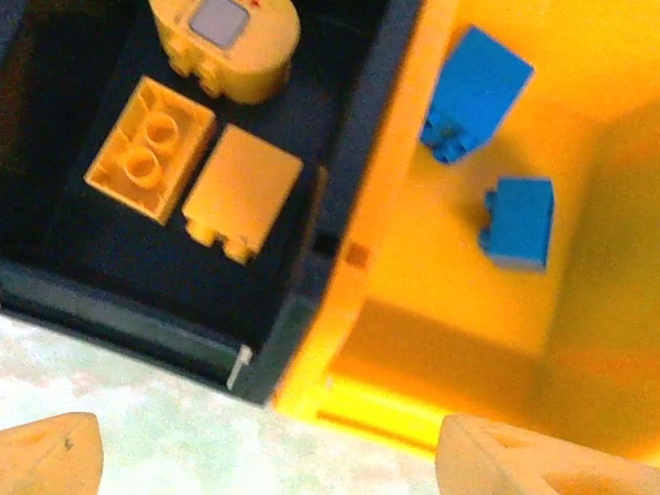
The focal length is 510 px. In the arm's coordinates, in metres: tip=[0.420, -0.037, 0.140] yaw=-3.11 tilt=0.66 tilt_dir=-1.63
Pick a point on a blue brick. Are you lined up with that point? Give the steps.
Blue brick: pixel (484, 77)
Going straight down, the gripper lands at: (253, 372)
Gap right in the image ≈ 0.089 m
Gap up in the image ≈ 0.113 m
Image right, in the arm's axes = (cos(yaw), sin(yaw)) = (cos(-3.11), sin(-3.11)) = (-1.000, -0.032)
Image up, in the arm's axes = (-sin(yaw), cos(yaw)) = (0.032, -1.000)
Move = gap right · image right + gap up · image up = 0.089 · (-1.000, -0.032) + 0.113 · (0.032, -1.000) = (-0.085, -0.116) m
New position = tip + move = (0.420, -0.037) + (-0.085, -0.116) = (0.335, -0.153) m
Length of the move = √((-0.085)² + (-0.116)²) = 0.144 m
Lined up (within 0.02 m)? 0.144 ≥ 0.02, so no
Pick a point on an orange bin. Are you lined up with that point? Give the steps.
Orange bin: pixel (425, 332)
Going straight down, the gripper lands at: (253, 372)
Gap right in the image ≈ 0.075 m
Gap up in the image ≈ 0.014 m
Image right, in the arm's axes = (cos(yaw), sin(yaw)) = (cos(-3.11), sin(-3.11)) = (-1.000, -0.032)
Image up, in the arm's axes = (-sin(yaw), cos(yaw)) = (0.032, -1.000)
Move = gap right · image right + gap up · image up = 0.075 · (-1.000, -0.032) + 0.014 · (0.032, -1.000) = (-0.075, -0.016) m
New position = tip + move = (0.420, -0.037) + (-0.075, -0.016) = (0.345, -0.053) m
Length of the move = √((-0.075)² + (-0.016)²) = 0.077 m
Lined up (within 0.02 m)? 0.077 ≥ 0.02, so no
